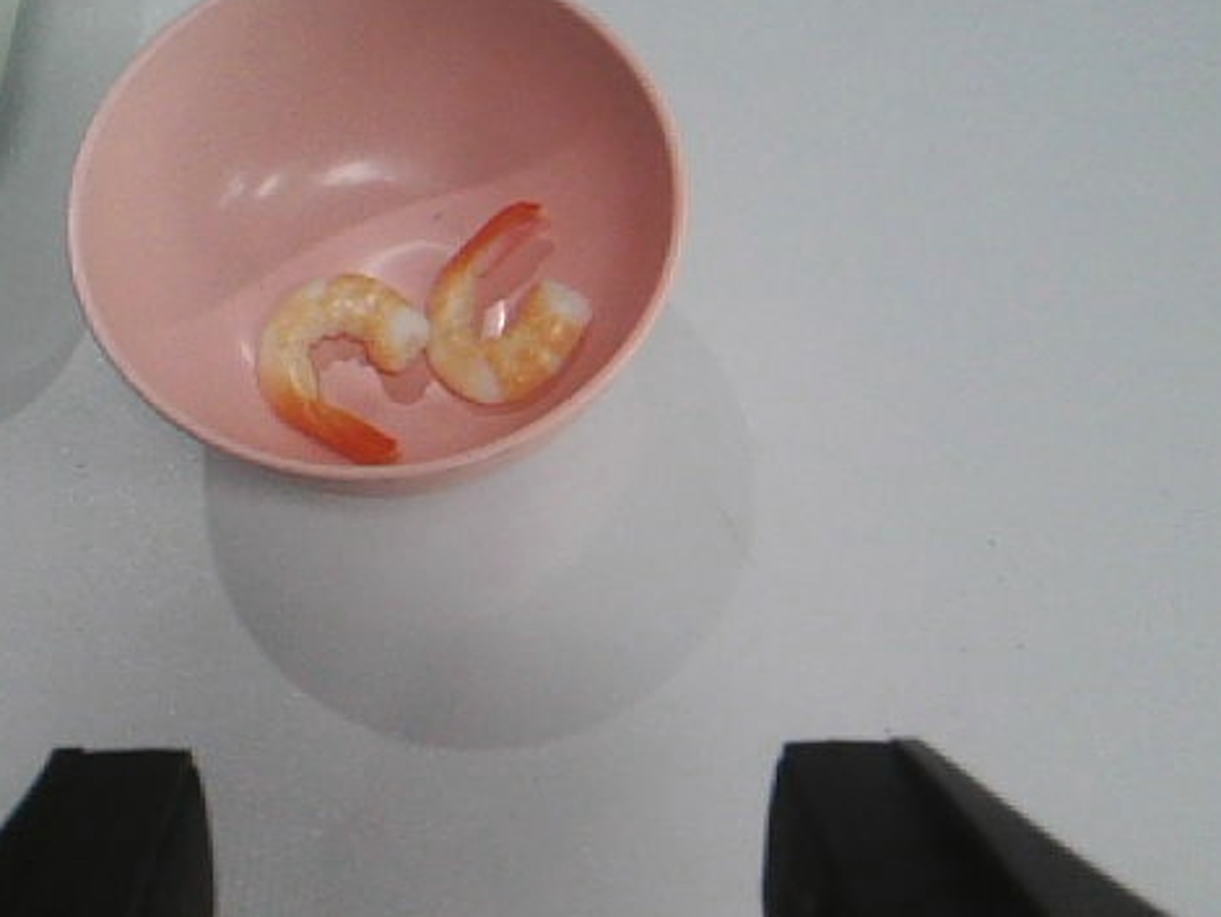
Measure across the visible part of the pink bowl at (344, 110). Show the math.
Actual span ≈ 13.2 cm
Edge pixels: (82, 149), (668, 279)
Span in pixels = √((668 − 82)² + (279 − 149)²) = 600 px
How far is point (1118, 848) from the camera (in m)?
0.282
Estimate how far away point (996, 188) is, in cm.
34.3
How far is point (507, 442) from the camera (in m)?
0.256
